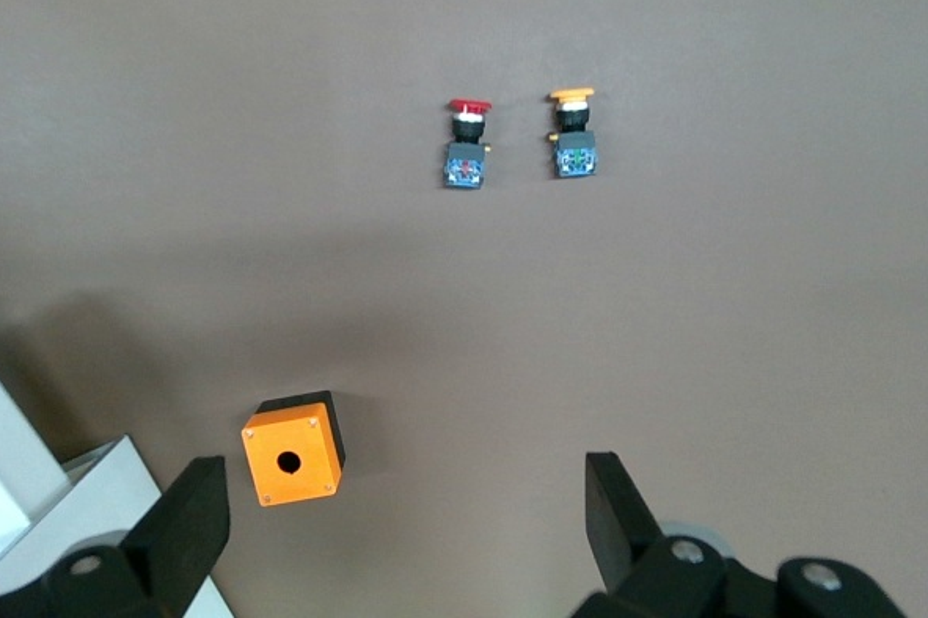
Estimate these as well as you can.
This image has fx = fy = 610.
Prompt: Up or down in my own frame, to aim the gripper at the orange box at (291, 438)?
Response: down

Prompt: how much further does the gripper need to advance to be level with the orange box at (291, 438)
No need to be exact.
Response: 36 cm

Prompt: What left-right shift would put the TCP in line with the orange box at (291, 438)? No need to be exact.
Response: left: 12 cm

